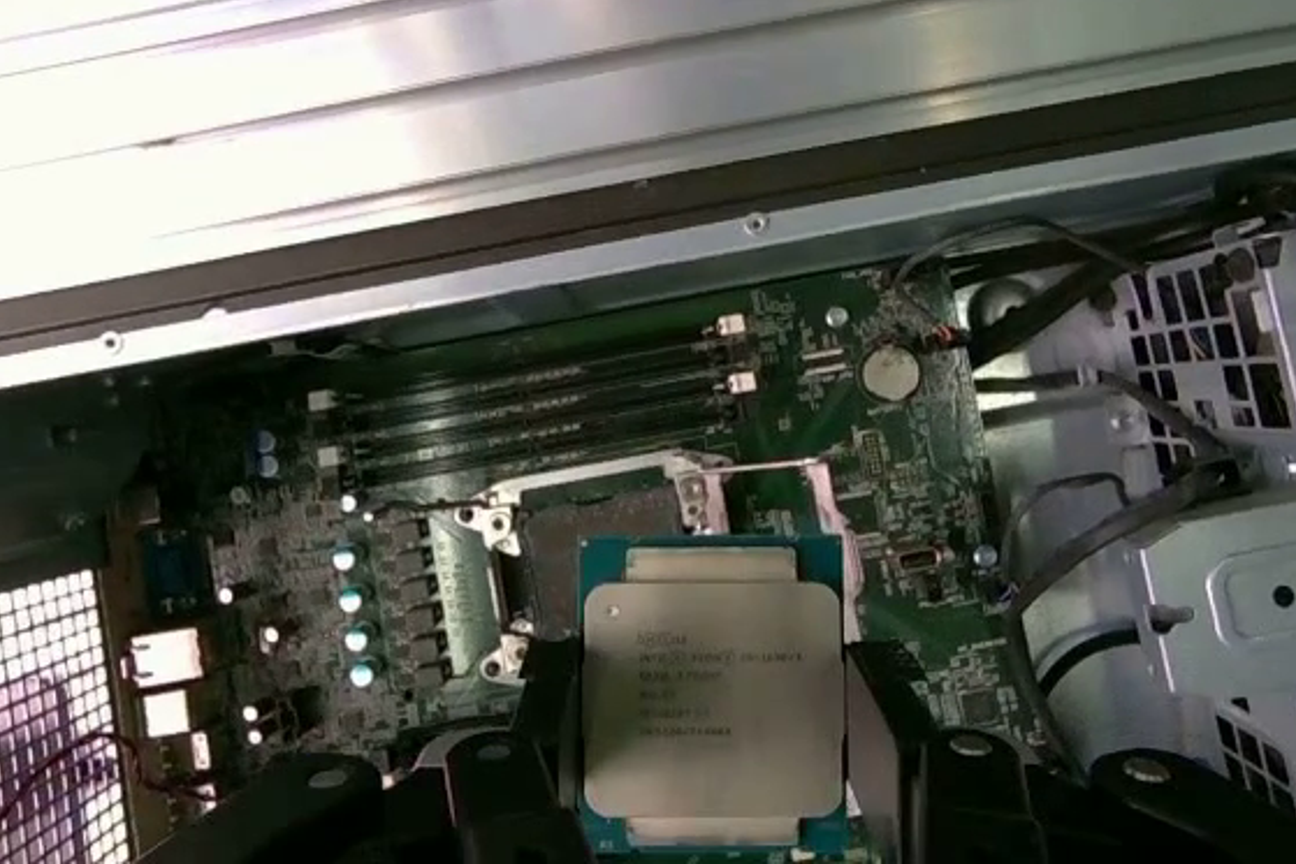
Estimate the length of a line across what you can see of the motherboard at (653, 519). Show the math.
Actual span ≈ 29.0 cm
Endpoints: (197, 546), (993, 499)
Span in the image = √((993 − 197)² + (546 − 499)²) = 797 px
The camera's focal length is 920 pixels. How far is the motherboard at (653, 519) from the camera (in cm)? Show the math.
Distance from the camera = focal length × actual span ÷ span in the image = 920 × 29.0 ÷ 797 = 33.5 cm
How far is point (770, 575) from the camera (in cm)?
15.0
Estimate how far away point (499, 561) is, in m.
0.33
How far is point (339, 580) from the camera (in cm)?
33.2
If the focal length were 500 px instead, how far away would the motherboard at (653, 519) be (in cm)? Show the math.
Distance from the camera = focal length × actual span ÷ span in the image = 500 × 29.0 ÷ 797 = 18.2 cm
